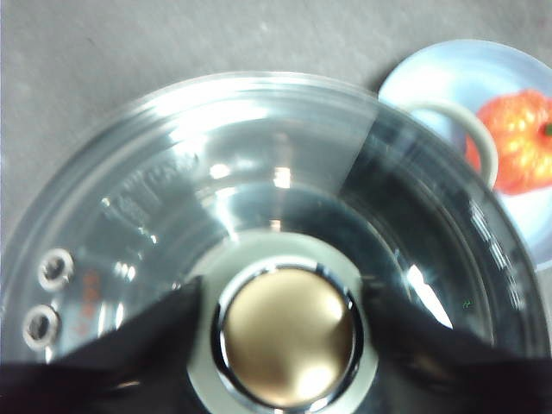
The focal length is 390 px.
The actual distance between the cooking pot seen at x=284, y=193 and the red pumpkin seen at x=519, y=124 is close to 0.20 m.
